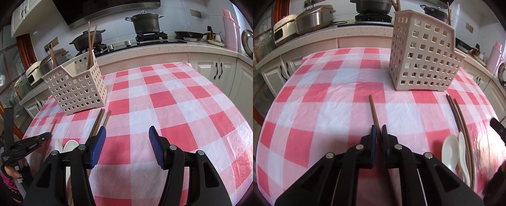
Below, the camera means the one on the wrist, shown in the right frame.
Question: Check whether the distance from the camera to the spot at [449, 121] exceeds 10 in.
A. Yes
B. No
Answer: B

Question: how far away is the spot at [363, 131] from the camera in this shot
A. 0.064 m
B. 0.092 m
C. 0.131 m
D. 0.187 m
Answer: C

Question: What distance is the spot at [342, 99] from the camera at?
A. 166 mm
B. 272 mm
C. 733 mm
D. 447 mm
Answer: A

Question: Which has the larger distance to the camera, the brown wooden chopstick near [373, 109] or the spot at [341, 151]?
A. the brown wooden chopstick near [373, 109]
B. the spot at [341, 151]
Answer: A

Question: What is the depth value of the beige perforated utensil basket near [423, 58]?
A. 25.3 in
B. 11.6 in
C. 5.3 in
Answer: C

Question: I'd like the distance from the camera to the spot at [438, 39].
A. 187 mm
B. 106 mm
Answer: B

